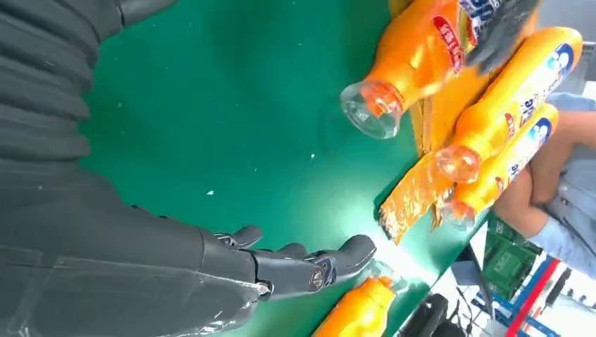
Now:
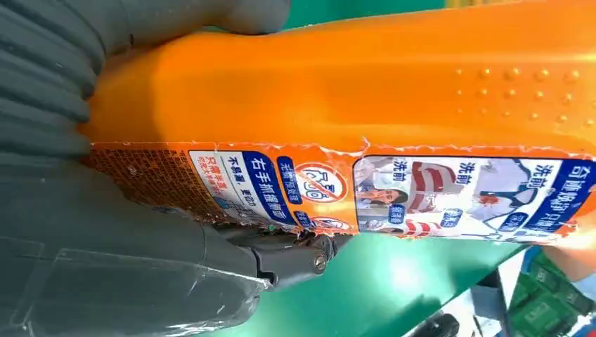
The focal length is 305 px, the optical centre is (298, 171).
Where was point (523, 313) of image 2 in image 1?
[492, 265]
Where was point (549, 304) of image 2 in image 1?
[510, 252]
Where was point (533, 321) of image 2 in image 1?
[501, 271]
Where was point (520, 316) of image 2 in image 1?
[490, 269]
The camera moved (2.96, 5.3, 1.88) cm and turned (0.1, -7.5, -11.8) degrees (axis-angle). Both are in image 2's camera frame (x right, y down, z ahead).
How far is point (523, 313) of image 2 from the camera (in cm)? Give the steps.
Same point in image 1: (492, 265)
Lens distortion: small
With the camera's turn undone = (492, 265) rotated by (-0.1, 7.5, 11.8) degrees = (527, 320)
Shift in y = 320 - 313 = 7 px, too small to triangulate
Estimated depth ~ 184.2 cm
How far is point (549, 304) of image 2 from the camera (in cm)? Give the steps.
Same point in image 1: (510, 252)
Lens distortion: small
With the camera's turn undone = (510, 252) rotated by (-0.1, 7.5, 11.8) degrees = (551, 312)
Shift in y = 312 - 304 = 8 px, too small to triangulate
Estimated depth ~ 180.5 cm
